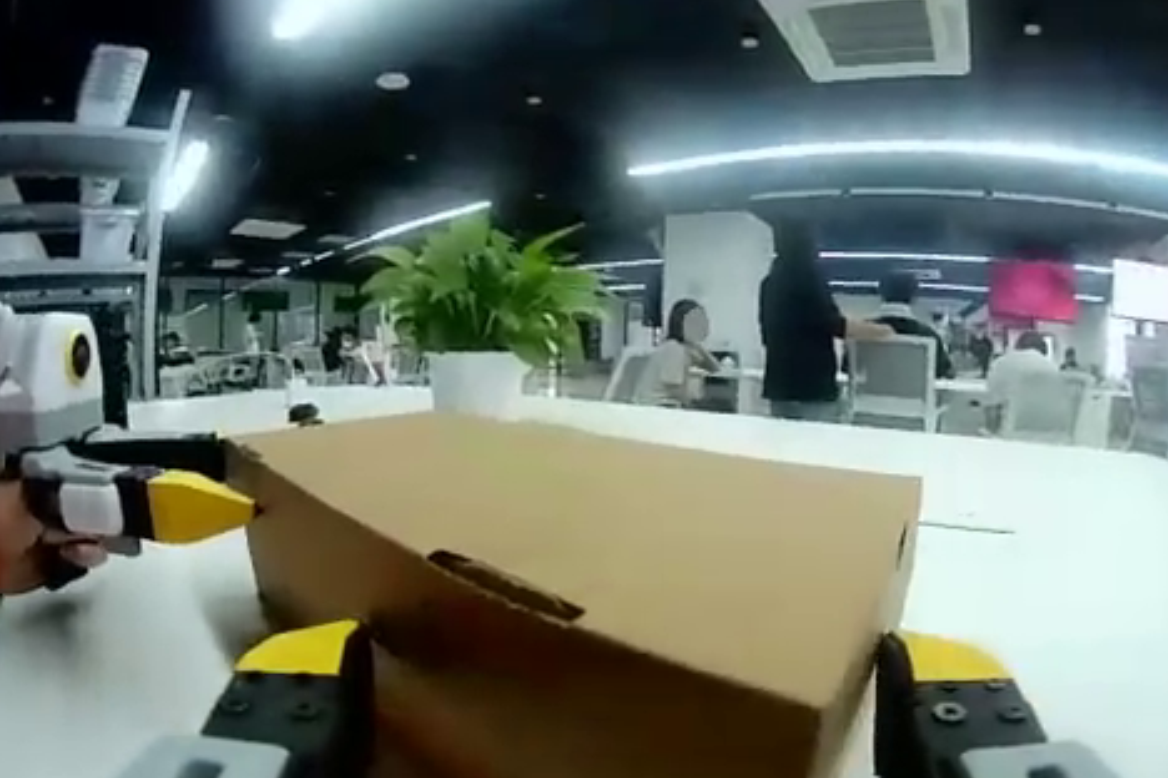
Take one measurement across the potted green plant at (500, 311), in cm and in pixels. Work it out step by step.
Real size ≈ 30.1 cm
Edge pixels: (411, 343), (597, 278)
Size in the image = √((597 − 411)² + (343 − 278)²) = 197 px
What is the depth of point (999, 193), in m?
3.540
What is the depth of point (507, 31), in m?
2.266
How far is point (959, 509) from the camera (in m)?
0.418
